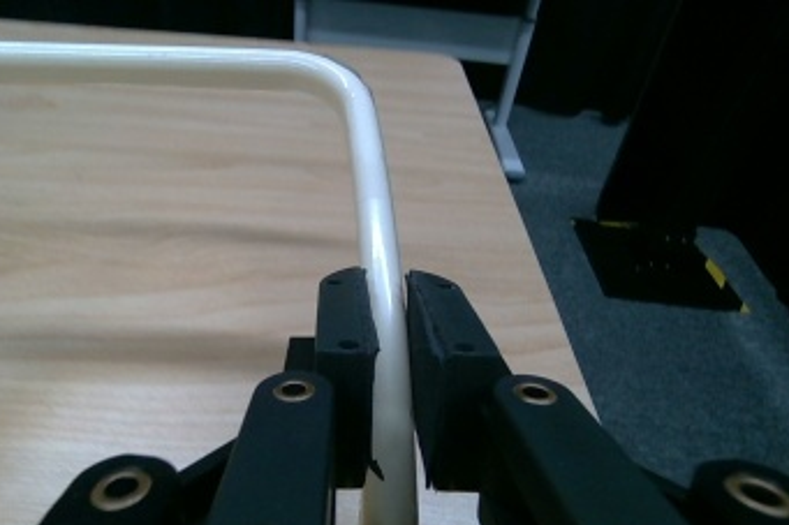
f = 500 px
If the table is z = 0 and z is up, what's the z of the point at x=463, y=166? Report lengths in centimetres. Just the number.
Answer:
0.0
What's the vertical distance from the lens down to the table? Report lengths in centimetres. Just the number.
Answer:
14.7
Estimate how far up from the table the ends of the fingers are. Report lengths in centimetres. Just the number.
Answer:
6.9
